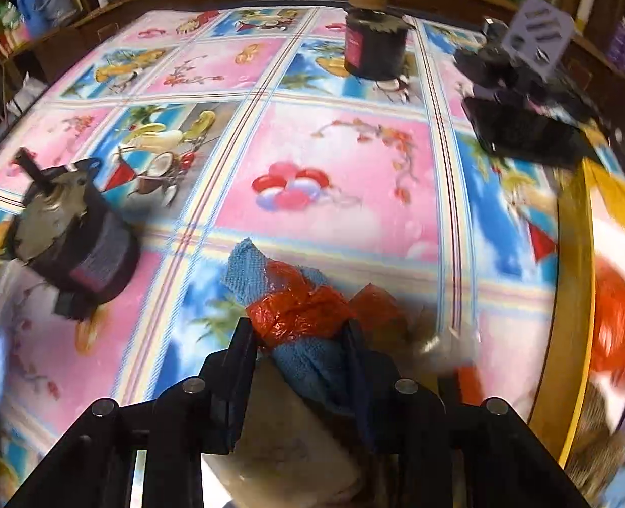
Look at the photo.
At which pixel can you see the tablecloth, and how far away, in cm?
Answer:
(340, 150), 19.9 centimetres
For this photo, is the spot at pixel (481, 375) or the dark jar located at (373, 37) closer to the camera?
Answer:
The spot at pixel (481, 375)
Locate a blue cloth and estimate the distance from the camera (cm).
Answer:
(301, 364), 10.4 centimetres
